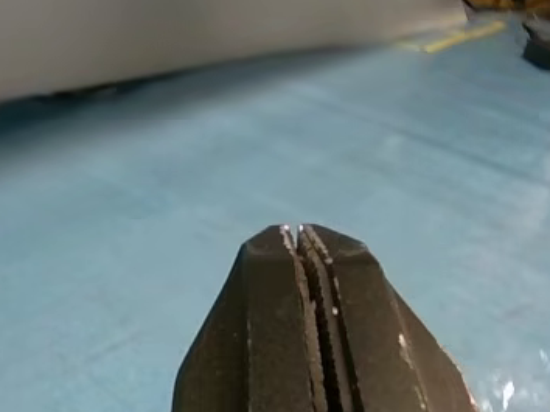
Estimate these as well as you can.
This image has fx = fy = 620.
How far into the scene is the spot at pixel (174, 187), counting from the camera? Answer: around 468 mm
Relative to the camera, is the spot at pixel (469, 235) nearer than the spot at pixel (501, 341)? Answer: no
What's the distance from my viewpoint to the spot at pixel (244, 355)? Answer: around 69 mm
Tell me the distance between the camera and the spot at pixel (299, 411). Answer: around 63 mm
